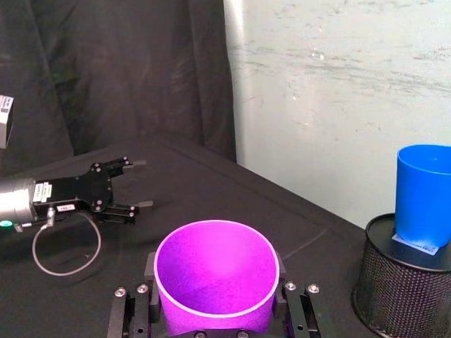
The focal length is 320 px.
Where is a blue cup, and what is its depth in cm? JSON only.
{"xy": [422, 195], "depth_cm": 27.0}
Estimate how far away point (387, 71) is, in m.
0.63
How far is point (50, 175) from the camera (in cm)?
75.6
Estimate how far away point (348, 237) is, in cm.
45.1
